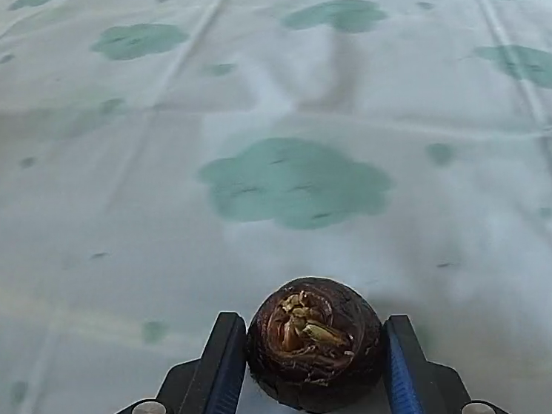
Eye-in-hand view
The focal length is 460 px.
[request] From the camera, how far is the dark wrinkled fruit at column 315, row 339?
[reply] 10.7cm
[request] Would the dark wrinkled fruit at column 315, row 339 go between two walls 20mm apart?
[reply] no
